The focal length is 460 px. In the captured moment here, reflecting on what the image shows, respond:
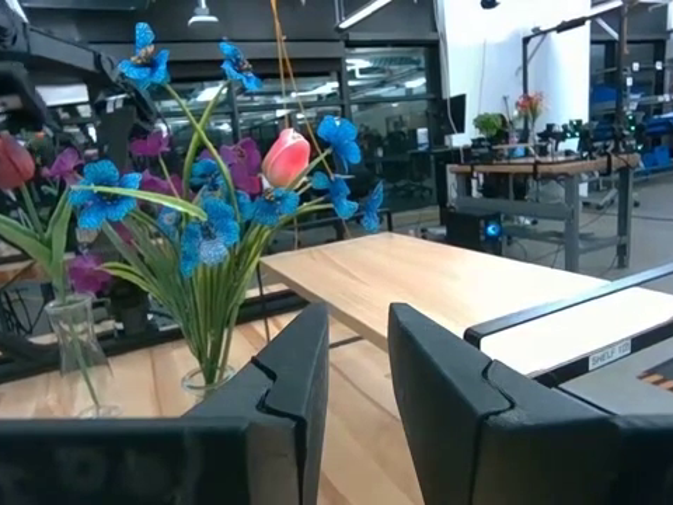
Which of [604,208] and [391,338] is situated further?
[604,208]

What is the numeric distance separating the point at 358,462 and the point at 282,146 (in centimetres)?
27.8

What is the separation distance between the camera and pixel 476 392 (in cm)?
6.4

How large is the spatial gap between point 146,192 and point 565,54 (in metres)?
4.630

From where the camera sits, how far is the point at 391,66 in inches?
185.94

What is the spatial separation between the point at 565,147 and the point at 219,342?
3452mm

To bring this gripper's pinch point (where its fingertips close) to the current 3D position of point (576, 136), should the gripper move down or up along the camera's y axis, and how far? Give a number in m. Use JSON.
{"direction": "up", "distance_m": 0.815}

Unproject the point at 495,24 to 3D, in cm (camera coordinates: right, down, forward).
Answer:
(156.2, -223.8, 446.3)

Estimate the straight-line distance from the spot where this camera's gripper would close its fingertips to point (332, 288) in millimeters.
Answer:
314

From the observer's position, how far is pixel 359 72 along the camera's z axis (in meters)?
4.637

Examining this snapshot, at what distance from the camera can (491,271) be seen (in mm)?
426

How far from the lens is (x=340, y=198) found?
27.8 cm

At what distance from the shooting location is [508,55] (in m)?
4.459

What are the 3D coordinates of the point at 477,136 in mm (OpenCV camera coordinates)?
(1110, -914, 3612)

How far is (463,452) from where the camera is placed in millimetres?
64

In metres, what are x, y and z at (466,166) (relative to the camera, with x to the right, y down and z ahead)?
(0.992, -0.663, 3.513)

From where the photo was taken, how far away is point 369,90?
15.397 feet

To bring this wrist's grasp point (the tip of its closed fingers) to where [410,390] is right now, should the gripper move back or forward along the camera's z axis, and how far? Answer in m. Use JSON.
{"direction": "back", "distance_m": 0.023}

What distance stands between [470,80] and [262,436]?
5.112 metres

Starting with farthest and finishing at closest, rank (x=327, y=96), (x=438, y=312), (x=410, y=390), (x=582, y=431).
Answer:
(x=327, y=96)
(x=438, y=312)
(x=410, y=390)
(x=582, y=431)

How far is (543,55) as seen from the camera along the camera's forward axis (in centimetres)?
388.8

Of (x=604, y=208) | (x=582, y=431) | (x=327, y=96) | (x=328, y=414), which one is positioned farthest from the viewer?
(x=327, y=96)

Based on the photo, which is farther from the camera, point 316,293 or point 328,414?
point 328,414

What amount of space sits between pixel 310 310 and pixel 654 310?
29.2 centimetres

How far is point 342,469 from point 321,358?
0.355m

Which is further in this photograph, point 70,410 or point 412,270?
point 70,410

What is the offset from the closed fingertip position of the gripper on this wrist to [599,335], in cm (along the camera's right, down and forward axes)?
(14.4, 3.1, 15.7)
